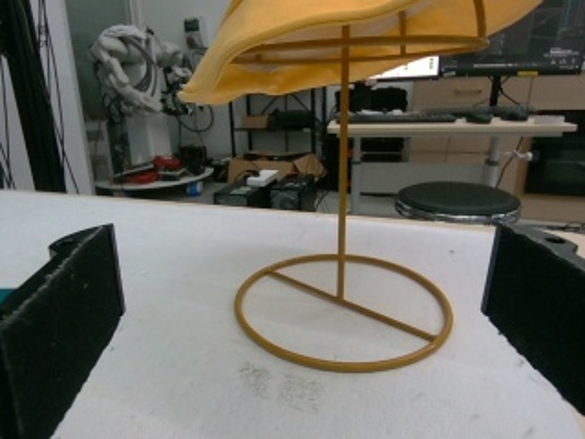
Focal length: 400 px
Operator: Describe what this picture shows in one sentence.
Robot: A gold-coloured wire stand with a round base holds up yellow fabric on a white table between two black gripper fingers, with a robot arm, a stool and a desk with monitors in the background.
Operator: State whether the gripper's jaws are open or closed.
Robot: The gripper's jaws are open.
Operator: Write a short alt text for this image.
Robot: Yellow fabric on a wire stand in a lab
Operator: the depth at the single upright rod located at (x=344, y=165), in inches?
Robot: 10.7 inches
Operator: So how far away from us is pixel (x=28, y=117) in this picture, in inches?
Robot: 51.0 inches
